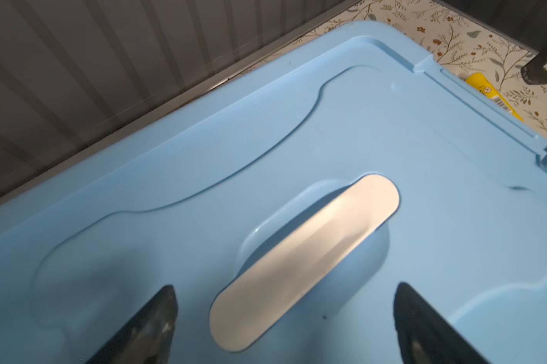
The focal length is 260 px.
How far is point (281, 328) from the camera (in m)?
0.117
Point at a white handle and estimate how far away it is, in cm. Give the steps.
Location: (282, 276)
Opposite edges: (214, 338), (387, 179)
Size in pixels = √((387 − 214)² + (338 − 179)²) = 235 px
Real size ≈ 11.6 cm
Depth = focal length × real size ÷ size in pixels = 260 × 11.6 ÷ 235 = 12.8 cm
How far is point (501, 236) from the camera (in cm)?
13.8
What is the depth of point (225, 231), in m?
0.137
